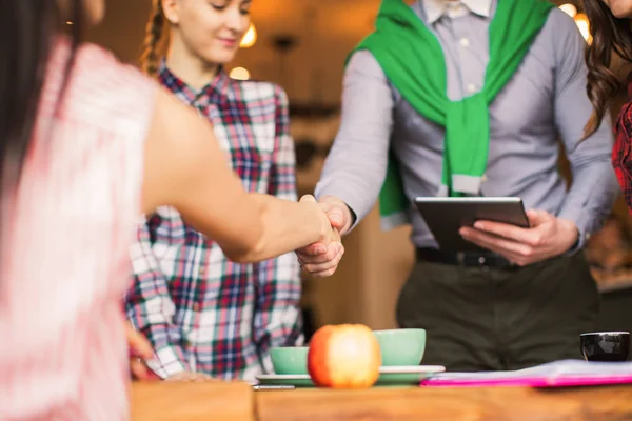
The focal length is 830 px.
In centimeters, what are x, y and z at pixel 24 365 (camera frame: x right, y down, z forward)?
(-23, 13, 67)

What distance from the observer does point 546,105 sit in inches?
73.5

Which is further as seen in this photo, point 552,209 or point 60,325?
point 552,209

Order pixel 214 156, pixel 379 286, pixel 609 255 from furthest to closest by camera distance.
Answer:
pixel 379 286
pixel 609 255
pixel 214 156

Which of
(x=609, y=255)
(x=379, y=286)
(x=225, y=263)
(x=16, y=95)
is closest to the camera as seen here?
(x=16, y=95)

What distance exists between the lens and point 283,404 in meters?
0.87

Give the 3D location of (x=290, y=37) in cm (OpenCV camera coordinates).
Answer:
(-22, -145, 693)

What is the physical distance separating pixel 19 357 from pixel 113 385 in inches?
4.0

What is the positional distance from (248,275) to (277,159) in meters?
0.29

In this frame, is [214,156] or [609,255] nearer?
[214,156]

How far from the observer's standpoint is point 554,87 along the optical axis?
188cm

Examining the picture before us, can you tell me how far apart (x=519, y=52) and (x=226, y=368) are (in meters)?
0.96

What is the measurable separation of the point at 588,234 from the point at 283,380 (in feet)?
3.35

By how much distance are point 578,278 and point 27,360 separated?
57.0 inches

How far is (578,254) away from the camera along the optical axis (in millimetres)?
1881

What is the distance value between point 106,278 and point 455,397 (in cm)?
41

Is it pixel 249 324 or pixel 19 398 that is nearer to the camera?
pixel 19 398

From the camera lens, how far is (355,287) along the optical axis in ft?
31.7

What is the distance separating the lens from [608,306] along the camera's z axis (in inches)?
160

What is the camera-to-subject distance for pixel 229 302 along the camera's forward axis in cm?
182

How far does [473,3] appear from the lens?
1933mm

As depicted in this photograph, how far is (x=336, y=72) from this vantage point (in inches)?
312

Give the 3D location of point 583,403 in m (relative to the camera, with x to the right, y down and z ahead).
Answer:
(0.30, 0.22, 0.94)
